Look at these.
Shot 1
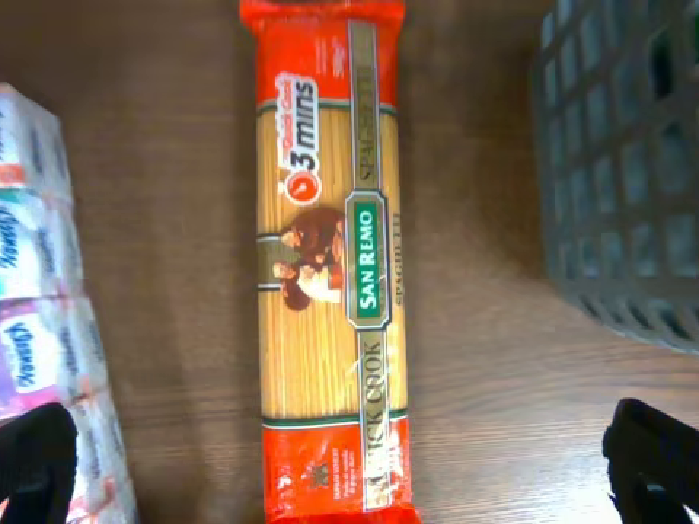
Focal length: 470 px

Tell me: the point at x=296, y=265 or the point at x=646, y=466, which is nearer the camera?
the point at x=646, y=466
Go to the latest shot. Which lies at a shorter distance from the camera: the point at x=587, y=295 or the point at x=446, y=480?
the point at x=587, y=295
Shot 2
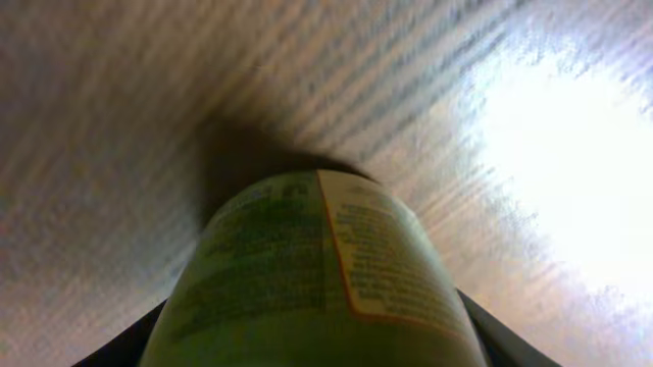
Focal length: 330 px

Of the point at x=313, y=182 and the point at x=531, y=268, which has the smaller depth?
the point at x=313, y=182
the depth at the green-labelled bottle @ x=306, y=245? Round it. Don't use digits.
six centimetres
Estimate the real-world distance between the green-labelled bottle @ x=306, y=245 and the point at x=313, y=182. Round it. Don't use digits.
two centimetres
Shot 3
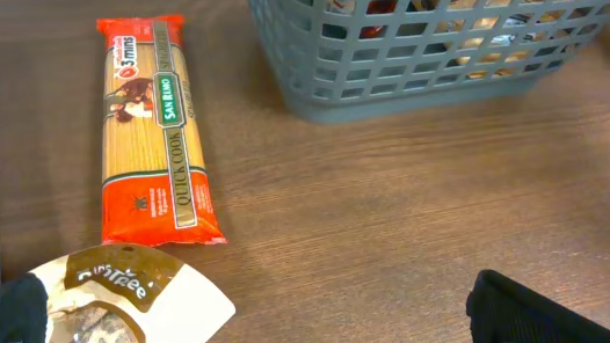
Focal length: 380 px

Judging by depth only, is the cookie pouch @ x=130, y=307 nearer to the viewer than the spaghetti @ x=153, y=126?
yes
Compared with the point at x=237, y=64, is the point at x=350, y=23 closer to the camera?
yes
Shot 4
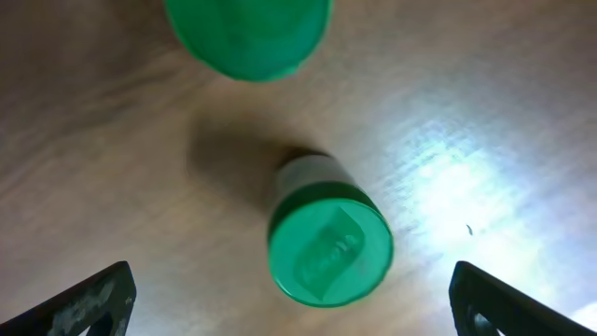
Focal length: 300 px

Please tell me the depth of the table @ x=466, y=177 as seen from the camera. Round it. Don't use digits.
twenty-four centimetres
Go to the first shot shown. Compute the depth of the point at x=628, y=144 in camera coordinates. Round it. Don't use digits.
twenty centimetres
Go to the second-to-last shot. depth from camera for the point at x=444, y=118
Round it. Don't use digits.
forty-three centimetres
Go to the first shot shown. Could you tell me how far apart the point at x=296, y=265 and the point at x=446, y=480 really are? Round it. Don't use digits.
seventeen centimetres
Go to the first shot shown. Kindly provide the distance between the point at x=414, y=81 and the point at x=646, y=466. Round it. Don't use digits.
twenty-eight centimetres
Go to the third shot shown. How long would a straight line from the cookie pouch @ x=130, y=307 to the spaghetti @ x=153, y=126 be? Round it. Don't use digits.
seventeen centimetres
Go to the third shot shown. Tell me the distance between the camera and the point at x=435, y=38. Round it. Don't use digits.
thirty-three centimetres
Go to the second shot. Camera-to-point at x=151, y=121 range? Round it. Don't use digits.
eight centimetres
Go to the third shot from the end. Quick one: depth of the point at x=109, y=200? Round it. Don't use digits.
nine centimetres
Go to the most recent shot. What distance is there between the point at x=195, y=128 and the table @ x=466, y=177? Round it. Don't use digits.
twenty-one centimetres
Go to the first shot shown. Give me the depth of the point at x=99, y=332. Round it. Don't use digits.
twenty-nine centimetres
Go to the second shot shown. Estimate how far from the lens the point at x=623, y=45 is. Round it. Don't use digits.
eight centimetres
